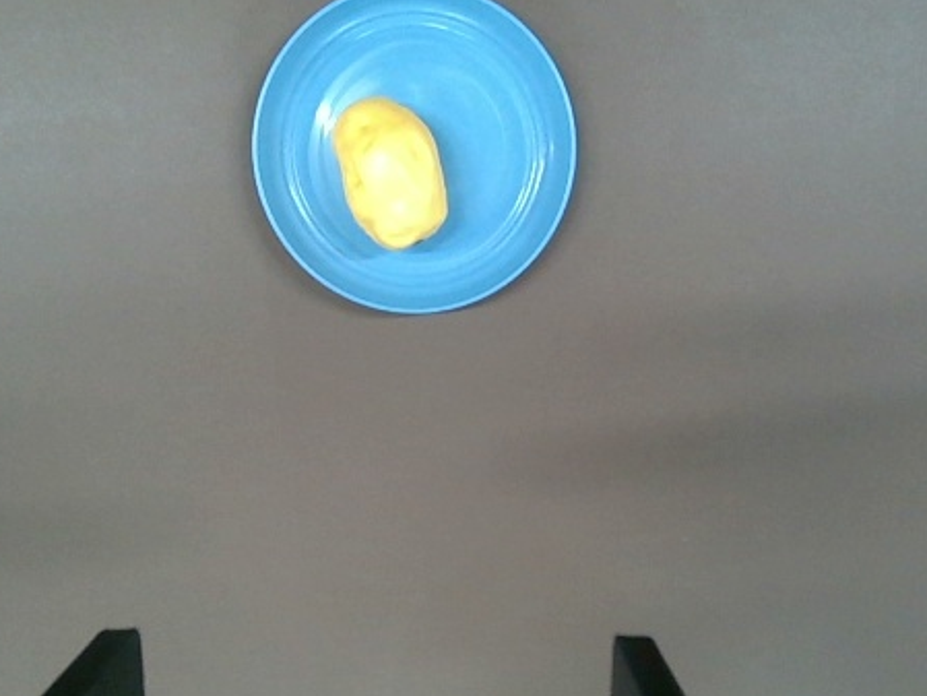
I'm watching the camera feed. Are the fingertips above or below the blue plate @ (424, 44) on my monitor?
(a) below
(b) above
(a)
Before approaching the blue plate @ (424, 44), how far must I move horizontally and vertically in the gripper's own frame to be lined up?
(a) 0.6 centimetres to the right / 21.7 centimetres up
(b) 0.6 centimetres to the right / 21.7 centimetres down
(a)
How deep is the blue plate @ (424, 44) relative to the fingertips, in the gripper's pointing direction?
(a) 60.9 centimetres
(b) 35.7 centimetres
(b)
